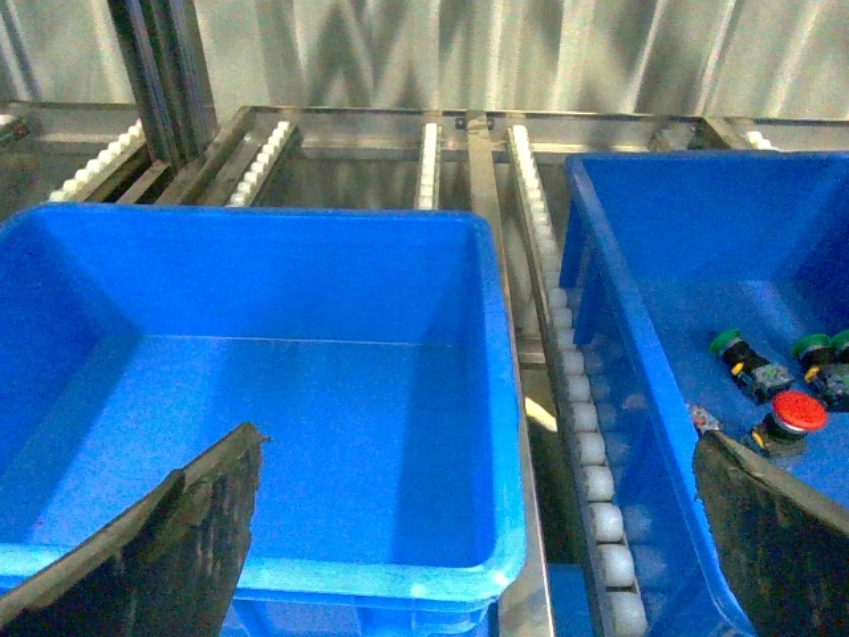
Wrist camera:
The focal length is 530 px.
Query: Work out how far left or right the red button is from the claw.
Result: That's 11.8 inches right.
Query: Looking at this photo, what's the depth of the red button?
Result: Roughly 17.0 inches.
